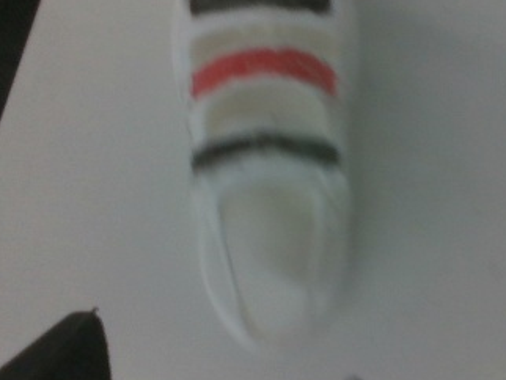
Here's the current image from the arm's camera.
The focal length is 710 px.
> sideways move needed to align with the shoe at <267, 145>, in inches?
0.5 in to the left
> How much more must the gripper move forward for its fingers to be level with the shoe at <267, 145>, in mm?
80 mm
